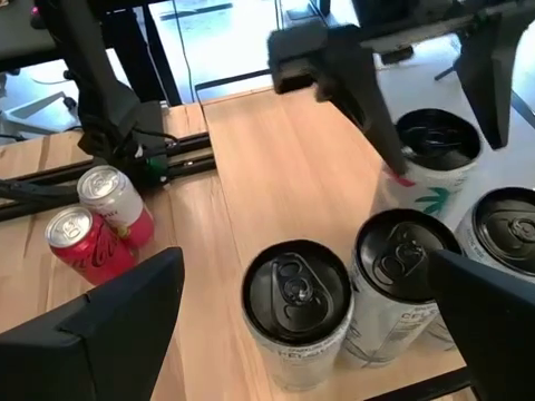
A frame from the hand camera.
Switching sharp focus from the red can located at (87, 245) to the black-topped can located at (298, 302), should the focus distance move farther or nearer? Nearer.
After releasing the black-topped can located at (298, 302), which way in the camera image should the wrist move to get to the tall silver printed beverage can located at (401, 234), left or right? Right.
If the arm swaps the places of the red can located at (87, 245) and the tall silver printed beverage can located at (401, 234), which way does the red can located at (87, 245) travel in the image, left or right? Right.
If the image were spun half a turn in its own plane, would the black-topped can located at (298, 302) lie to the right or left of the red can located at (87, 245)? Left.
